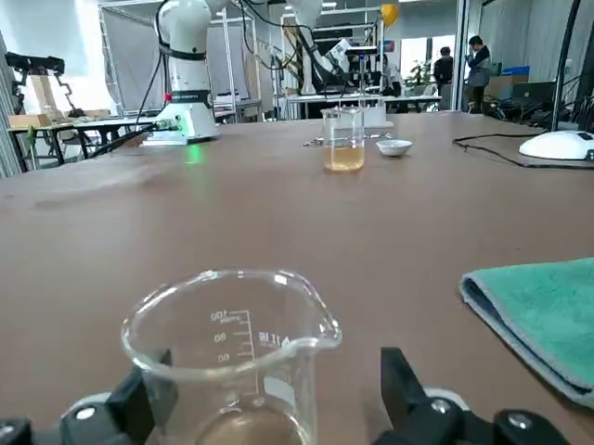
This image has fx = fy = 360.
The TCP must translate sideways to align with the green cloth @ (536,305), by 14.4 cm right.
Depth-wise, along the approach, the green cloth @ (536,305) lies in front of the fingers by 4.9 cm.
